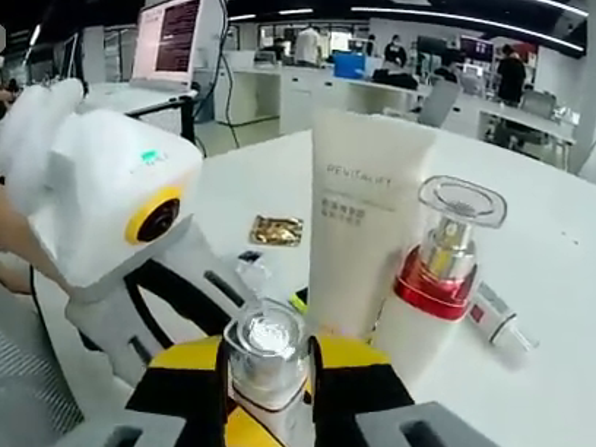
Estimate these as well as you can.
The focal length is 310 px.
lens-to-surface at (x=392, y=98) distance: 269 centimetres
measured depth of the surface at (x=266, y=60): 376 centimetres
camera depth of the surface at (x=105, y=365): 20 centimetres
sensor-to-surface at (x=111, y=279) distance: 11 centimetres
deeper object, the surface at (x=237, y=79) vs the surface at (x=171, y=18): The surface at (x=237, y=79)
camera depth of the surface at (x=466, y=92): 278 centimetres
